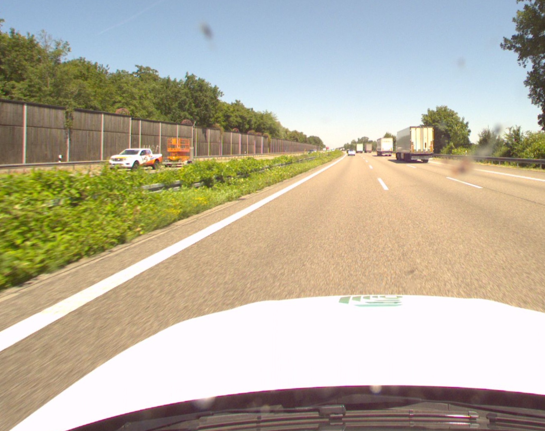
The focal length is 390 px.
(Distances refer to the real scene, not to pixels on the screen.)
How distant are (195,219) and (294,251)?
3.98 metres

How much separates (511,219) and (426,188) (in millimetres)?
6808

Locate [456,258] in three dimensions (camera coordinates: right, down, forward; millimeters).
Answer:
(2546, 616, 5192)

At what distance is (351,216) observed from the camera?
8.88 meters

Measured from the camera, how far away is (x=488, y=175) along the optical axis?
19390mm

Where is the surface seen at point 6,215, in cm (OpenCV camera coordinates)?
(-325, -8, 601)

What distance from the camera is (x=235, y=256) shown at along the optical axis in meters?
6.25

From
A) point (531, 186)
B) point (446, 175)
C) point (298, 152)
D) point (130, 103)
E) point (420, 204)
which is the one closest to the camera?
point (420, 204)

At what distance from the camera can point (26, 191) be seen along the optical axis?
290 inches

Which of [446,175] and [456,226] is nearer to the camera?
[456,226]

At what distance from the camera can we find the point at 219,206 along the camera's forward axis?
467 inches

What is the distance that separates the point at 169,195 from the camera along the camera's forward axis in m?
10.7

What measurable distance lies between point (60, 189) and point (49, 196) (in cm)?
54

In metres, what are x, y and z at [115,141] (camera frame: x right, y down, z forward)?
(-15.43, -7.77, 44.45)

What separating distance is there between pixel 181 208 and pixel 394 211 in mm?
5004

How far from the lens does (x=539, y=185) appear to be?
13538 mm

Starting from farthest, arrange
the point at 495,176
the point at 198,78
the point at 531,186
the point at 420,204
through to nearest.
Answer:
the point at 198,78 > the point at 495,176 > the point at 531,186 > the point at 420,204

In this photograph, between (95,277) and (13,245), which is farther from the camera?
(13,245)

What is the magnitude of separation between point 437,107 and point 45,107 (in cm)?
5519

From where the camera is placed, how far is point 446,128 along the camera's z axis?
61669 mm

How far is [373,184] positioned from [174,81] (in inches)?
2231

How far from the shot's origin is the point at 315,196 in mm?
13188

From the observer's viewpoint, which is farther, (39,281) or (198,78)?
(198,78)
